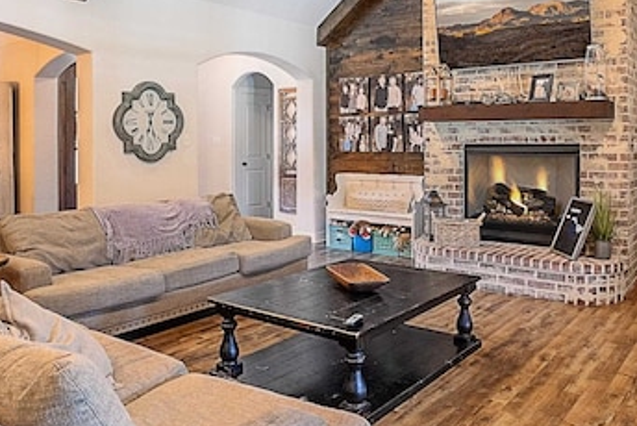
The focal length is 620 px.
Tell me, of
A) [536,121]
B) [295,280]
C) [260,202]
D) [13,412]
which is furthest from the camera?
[260,202]

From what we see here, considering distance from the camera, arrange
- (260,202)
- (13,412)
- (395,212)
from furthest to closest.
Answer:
(260,202) → (395,212) → (13,412)

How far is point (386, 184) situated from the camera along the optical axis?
23.4ft

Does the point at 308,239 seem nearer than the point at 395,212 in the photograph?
Yes

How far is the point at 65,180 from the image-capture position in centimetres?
818

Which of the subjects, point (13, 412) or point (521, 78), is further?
point (521, 78)

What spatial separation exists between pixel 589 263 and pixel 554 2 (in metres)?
2.24

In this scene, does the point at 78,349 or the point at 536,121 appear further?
the point at 536,121

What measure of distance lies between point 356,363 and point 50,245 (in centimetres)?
235

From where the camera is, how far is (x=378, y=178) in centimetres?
718

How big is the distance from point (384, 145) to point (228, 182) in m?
2.52

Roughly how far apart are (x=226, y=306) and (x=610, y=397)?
6.51 feet

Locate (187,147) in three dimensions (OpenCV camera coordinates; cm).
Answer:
(-127, -65, 607)

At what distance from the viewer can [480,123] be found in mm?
5863

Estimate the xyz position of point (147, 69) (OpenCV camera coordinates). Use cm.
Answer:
(-156, -132, 561)

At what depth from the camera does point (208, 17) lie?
6.10 metres

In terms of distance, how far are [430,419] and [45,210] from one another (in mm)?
5780

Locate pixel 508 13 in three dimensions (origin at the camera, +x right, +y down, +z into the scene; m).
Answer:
(1.73, -1.82, 5.43)

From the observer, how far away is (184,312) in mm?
4423

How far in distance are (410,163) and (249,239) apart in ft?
8.62

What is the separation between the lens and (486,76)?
5.78 meters

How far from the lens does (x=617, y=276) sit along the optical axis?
193 inches

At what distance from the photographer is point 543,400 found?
3.15 meters
